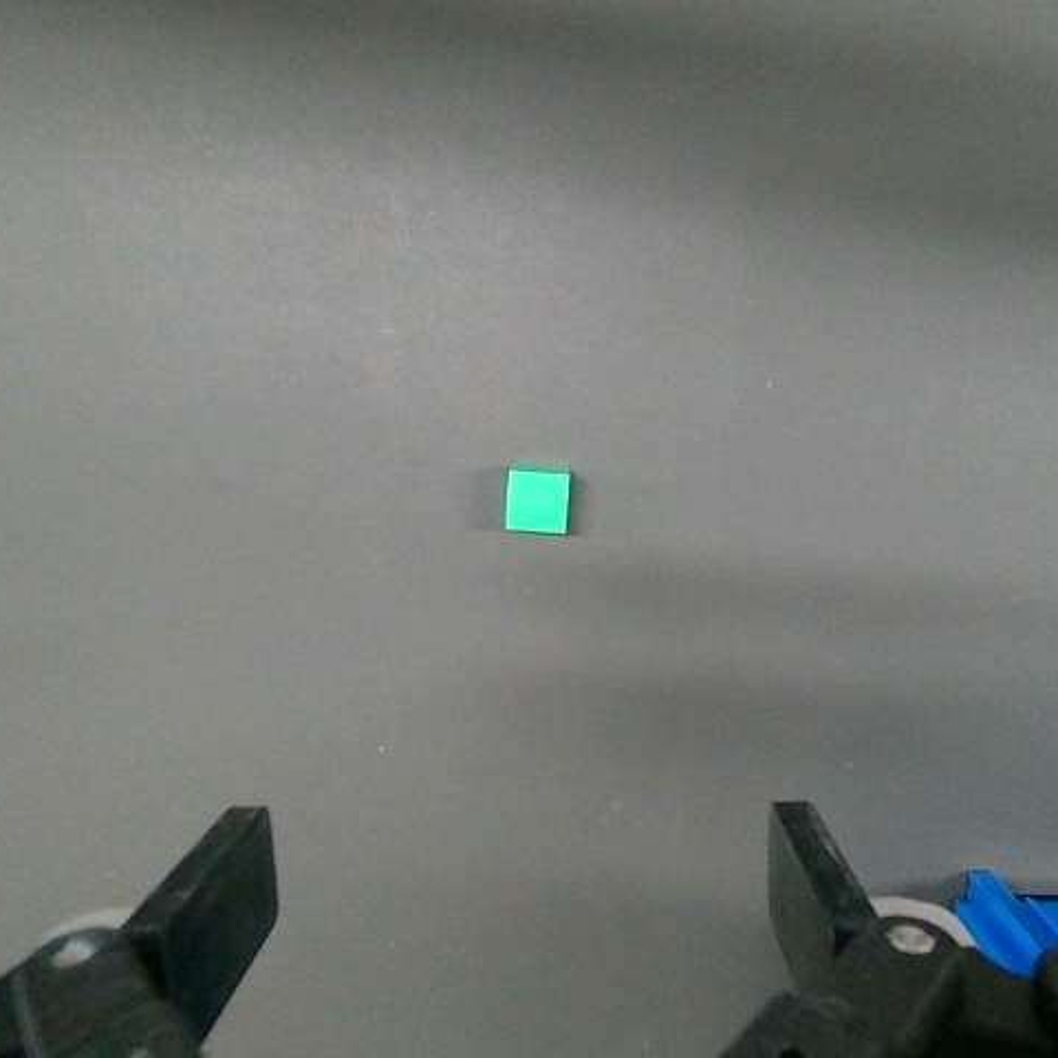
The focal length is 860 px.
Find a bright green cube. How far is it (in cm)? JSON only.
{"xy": [538, 490], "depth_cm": 50.1}
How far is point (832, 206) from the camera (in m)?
0.502
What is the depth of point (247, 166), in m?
0.493
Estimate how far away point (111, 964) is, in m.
0.103
